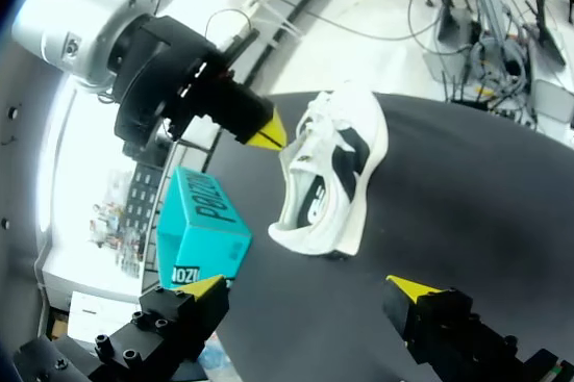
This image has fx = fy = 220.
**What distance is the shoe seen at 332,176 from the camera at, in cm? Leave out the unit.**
26.3

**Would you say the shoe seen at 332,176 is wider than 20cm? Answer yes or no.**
no

